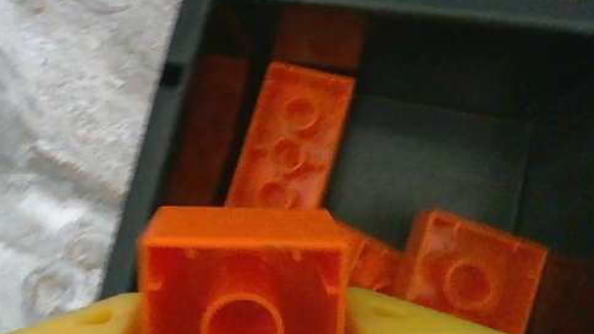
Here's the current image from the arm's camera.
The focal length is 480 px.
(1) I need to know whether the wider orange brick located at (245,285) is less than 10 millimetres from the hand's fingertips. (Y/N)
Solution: N
